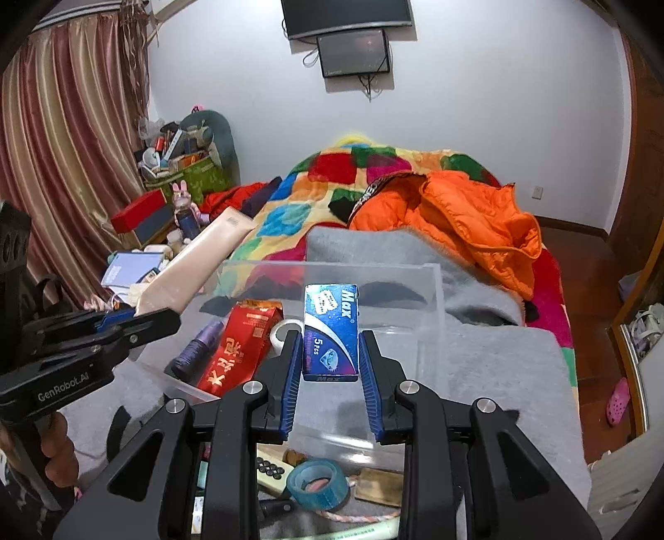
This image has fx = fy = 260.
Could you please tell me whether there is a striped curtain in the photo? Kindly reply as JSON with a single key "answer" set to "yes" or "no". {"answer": "yes"}
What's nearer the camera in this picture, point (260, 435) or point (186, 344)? point (260, 435)
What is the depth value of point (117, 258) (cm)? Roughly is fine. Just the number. 77
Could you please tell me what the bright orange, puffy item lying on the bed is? A padded jacket
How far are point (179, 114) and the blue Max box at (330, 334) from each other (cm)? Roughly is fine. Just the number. 225
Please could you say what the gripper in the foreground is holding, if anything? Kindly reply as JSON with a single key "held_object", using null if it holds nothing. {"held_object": "small blue and white box labelled Max"}
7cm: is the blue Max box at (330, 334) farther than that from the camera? yes
